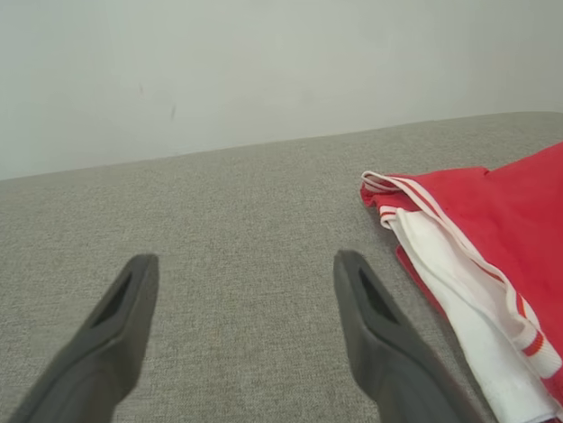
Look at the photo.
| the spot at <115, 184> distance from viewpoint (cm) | 38.7 |
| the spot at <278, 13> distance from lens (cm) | 54.3 |
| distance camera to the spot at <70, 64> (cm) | 55.0 |
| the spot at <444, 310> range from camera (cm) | 20.6 |
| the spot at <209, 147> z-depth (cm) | 61.5 |
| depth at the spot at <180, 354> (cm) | 21.2 |
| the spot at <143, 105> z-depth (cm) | 58.3 |
